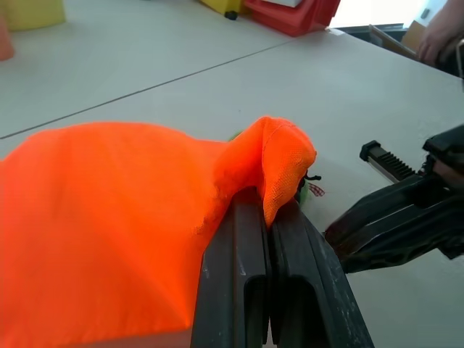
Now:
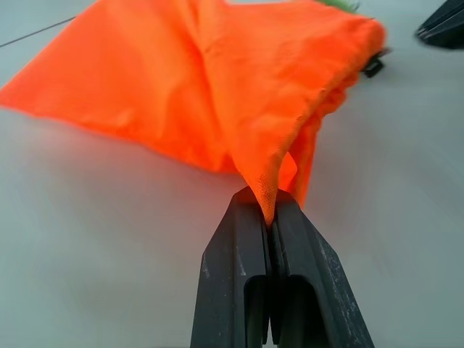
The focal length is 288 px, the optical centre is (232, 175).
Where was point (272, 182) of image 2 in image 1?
moved
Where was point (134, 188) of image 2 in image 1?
out of view
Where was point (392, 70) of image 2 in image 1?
[313, 217]
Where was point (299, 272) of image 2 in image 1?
on the gripper
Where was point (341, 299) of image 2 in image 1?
on the gripper
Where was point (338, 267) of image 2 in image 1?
on the gripper
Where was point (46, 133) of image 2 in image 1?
out of view
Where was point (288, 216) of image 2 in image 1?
on the gripper
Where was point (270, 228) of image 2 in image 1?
on the gripper
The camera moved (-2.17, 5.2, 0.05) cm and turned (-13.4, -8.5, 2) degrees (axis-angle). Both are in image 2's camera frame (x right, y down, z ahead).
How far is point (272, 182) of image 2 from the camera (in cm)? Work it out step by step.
Match in image 1: it moved, so can't triangulate
Estimated depth ~ 7.7 cm
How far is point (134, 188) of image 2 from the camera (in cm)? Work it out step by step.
Match in image 1: out of view, so can't triangulate
Estimated depth ~ 13.7 cm
